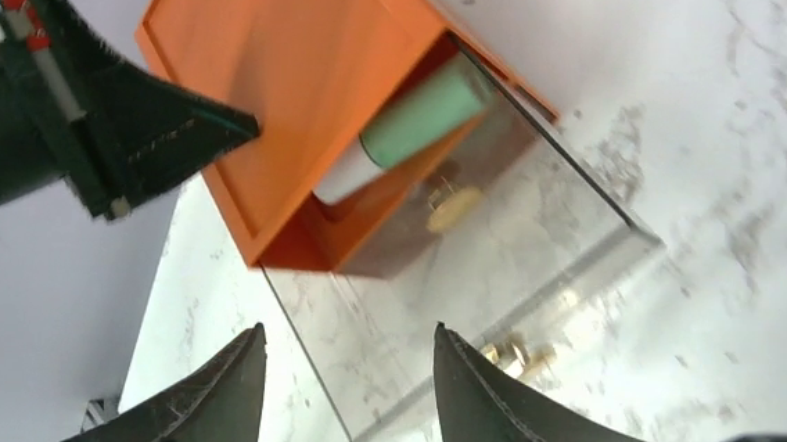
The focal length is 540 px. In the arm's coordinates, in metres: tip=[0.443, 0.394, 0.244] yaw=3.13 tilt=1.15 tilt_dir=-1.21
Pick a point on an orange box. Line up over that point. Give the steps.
Orange box: pixel (295, 28)
Going straight down, the gripper lands at: (515, 344)
Offset right in the picture ≈ -0.100 m
Offset up in the picture ≈ 0.172 m
Picture right, in the arm's axes = (cos(yaw), sin(yaw)) = (cos(3.13), sin(3.13)) = (-1.000, 0.012)
Picture up, in the arm's axes = (-sin(yaw), cos(yaw)) = (-0.012, -1.000)
Move = offset right × picture right + offset up × picture up = -0.100 × (-1.000, 0.012) + 0.172 × (-0.012, -1.000) = (0.098, -0.173) m
New position = tip + move = (0.443, 0.394) + (0.098, -0.173) = (0.541, 0.221) m
Length of the move = √(0.098² + (-0.173)²) = 0.199 m
Lined up to begin with (within 0.02 m)? 0.199 ≥ 0.02, so no
